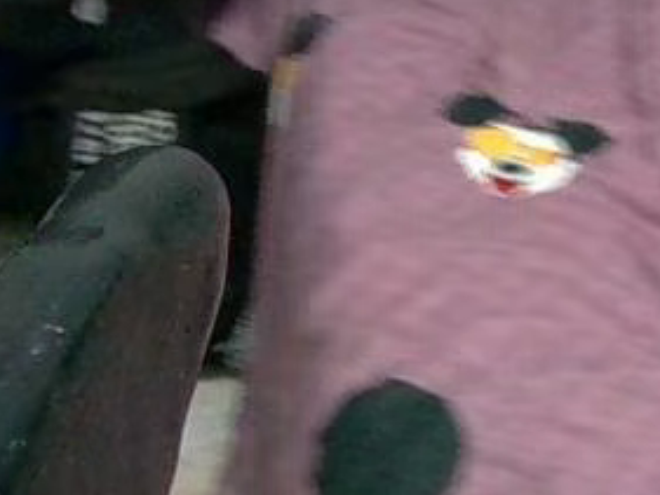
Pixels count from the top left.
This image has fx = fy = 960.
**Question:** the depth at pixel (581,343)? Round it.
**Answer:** Approx. 58 centimetres

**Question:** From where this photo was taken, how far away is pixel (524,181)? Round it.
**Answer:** Approx. 72 centimetres

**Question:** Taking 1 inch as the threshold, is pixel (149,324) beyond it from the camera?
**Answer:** Yes

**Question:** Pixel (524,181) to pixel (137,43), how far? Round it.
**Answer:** Approx. 57 centimetres

